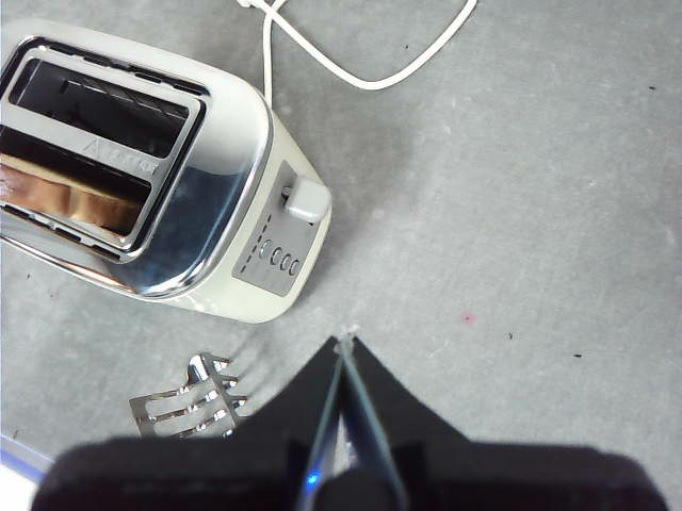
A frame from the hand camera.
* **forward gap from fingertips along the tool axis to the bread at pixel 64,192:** 5.6 inches
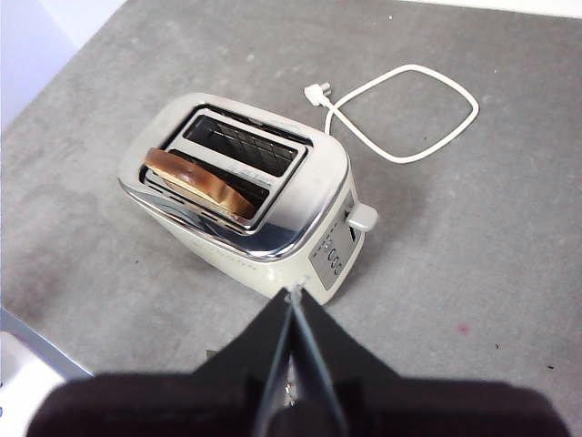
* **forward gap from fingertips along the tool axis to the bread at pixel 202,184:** 8.8 inches
